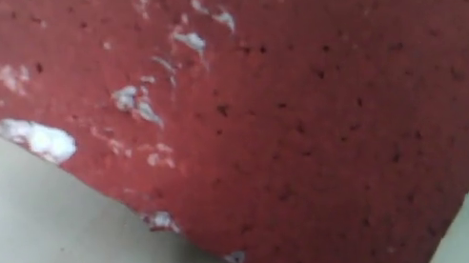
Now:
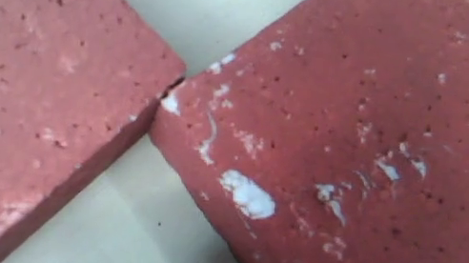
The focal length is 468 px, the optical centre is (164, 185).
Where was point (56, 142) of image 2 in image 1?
out of view
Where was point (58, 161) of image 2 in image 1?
out of view
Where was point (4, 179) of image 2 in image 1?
out of view
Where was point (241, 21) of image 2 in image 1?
out of view
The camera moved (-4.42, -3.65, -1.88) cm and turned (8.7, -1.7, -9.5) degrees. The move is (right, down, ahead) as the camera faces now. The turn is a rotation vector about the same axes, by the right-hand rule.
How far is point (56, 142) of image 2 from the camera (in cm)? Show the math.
In image 1: out of view, so can't triangulate
Depth by eye ≈ 12.0 cm
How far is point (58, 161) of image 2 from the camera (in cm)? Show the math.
In image 1: out of view, so can't triangulate
Depth by eye ≈ 11.9 cm
